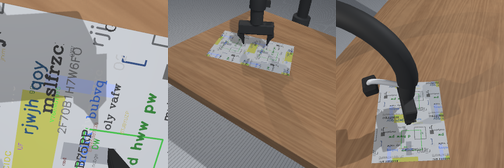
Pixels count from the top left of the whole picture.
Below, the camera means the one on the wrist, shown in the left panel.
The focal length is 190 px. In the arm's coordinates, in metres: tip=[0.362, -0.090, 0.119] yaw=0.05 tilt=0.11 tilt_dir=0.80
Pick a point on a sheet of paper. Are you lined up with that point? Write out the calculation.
Sheet of paper: pixel (69, 97)
Where the gripper would land: (47, 138)
Offset right in the image ≈ 0.017 m
Offset up in the image ≈ 0.032 m
Image right, in the arm's axes = (cos(yaw), sin(yaw)) = (cos(0.05), sin(0.05)) = (0.999, 0.050)
Image up, in the arm's axes = (-sin(yaw), cos(yaw)) = (-0.050, 0.999)
Move = offset right * image right + offset up * image up = 0.017 * (0.999, 0.050) + 0.032 * (-0.050, 0.999) = (0.015, 0.033) m
New position = tip + move = (0.362, -0.090) + (0.015, 0.033) = (0.377, -0.057) m
Distance to move = sqrt(0.015^2 + 0.033^2) = 0.036 m
Lined up (within 0.02 m)? 0.036 >= 0.02, so no
